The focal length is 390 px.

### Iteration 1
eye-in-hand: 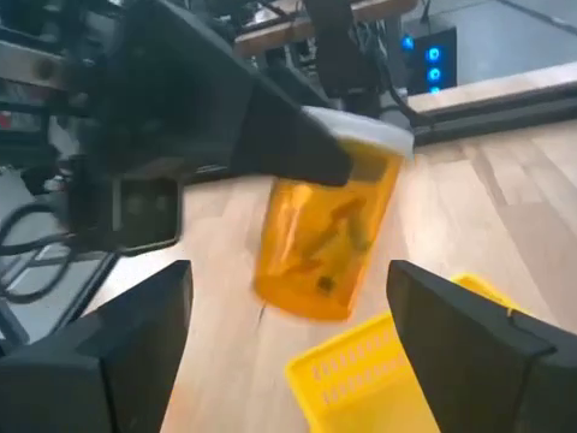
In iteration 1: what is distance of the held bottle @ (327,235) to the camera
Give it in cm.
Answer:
13.1 centimeters.
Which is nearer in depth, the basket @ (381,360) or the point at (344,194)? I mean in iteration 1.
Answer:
The point at (344,194).

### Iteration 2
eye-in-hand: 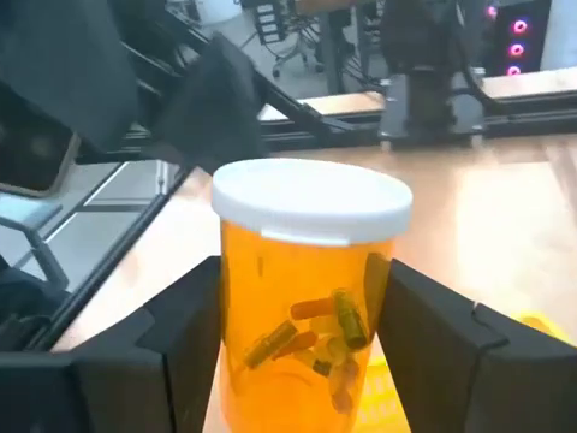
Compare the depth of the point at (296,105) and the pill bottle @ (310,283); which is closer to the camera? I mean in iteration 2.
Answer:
The pill bottle @ (310,283).
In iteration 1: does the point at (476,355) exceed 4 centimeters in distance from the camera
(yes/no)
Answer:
Yes.

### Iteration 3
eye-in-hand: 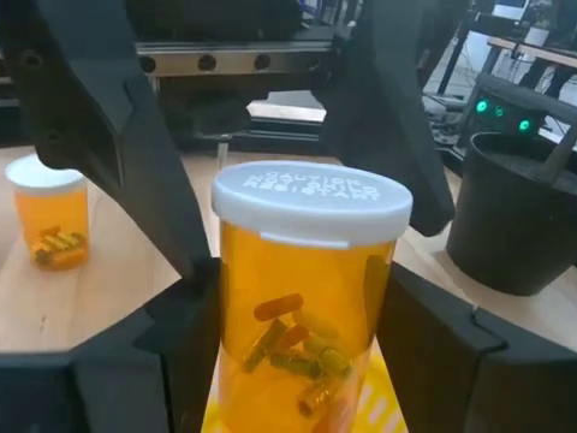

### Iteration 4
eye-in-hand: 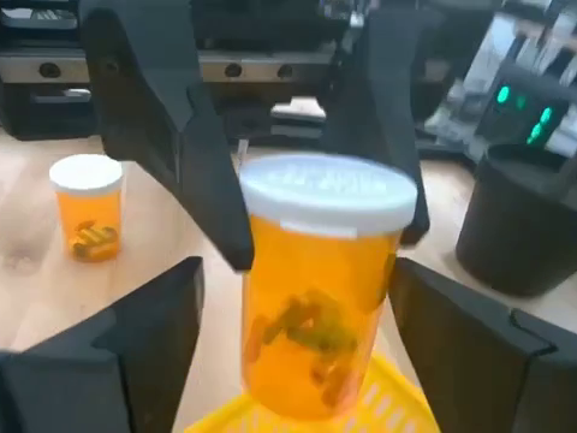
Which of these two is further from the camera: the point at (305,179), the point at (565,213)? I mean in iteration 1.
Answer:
The point at (565,213).

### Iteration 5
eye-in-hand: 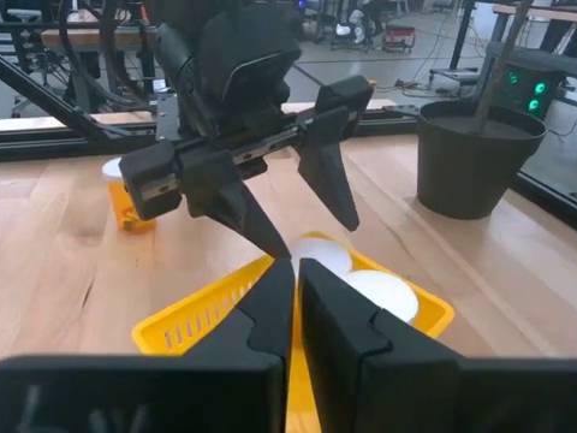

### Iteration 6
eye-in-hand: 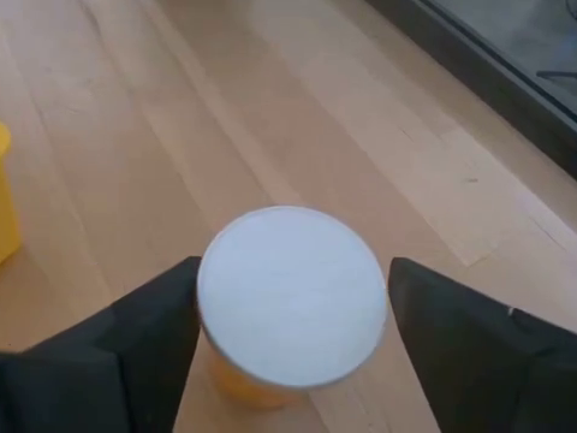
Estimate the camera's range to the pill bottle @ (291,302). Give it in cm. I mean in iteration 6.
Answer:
9.3 centimeters.
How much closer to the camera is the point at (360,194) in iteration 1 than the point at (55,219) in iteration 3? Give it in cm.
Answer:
10.3 centimeters.
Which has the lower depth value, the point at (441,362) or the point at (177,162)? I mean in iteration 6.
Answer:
The point at (441,362).
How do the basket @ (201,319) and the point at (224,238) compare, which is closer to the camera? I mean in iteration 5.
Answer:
The basket @ (201,319).
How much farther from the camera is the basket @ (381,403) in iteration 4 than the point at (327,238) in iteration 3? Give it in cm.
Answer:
11.3 centimeters.
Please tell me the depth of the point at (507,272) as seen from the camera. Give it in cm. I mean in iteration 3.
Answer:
31.7 centimeters.
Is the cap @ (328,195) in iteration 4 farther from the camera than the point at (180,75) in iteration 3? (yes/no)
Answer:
No.
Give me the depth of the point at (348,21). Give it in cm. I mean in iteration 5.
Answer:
479.8 centimeters.
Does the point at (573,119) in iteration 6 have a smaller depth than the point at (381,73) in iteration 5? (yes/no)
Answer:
Yes.
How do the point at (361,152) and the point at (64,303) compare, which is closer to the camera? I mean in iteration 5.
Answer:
The point at (64,303).
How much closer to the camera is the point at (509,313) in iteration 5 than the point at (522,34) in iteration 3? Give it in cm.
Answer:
300.6 centimeters.
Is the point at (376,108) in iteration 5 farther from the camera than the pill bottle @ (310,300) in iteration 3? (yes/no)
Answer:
Yes.
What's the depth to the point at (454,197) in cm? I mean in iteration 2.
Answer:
43.4 centimeters.
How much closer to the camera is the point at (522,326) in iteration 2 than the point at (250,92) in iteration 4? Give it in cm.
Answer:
8.1 centimeters.
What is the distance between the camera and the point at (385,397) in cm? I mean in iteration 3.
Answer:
17.0 centimeters.
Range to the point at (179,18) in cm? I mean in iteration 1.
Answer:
11.4 centimeters.
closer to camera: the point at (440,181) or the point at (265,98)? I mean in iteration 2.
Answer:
The point at (440,181).
